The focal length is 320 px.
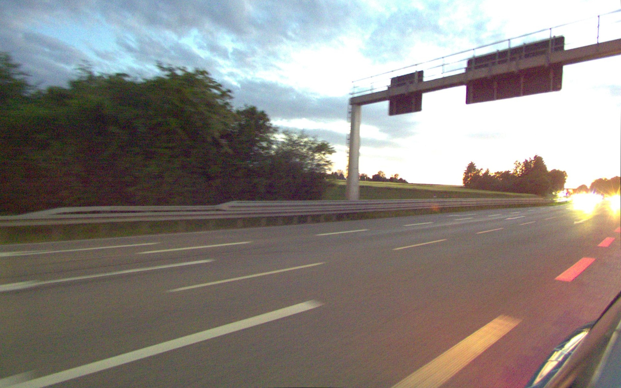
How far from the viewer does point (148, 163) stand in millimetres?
15542

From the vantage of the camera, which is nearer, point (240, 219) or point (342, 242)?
point (342, 242)

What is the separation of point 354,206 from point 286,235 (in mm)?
9489

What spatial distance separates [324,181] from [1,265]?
17659mm

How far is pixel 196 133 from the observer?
16.8m

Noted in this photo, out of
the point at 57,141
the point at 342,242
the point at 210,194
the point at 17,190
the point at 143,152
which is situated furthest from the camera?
the point at 210,194

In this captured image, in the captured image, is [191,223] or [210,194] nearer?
[191,223]

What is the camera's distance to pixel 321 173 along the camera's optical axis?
2168cm

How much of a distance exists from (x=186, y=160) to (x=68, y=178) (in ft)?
16.0

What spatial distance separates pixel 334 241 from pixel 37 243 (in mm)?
8710

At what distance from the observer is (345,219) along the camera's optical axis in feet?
64.3

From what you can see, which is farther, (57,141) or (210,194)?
(210,194)

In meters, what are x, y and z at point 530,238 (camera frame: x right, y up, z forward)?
(7.69, -1.60, 11.01)

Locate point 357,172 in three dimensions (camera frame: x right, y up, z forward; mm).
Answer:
(3419, 1134, 21243)

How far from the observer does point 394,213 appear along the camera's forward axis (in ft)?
77.9

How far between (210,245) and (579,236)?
12.9 m

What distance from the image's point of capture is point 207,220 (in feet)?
52.4

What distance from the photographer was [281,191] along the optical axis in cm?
2015

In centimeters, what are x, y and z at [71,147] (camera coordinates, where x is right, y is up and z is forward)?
(-985, 174, 1346)

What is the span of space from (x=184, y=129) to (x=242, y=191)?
4.70m

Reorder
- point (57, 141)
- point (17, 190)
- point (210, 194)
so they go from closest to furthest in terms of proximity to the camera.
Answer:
point (17, 190) → point (57, 141) → point (210, 194)

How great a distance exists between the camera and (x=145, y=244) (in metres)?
9.00

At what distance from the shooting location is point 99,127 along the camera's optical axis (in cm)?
1467
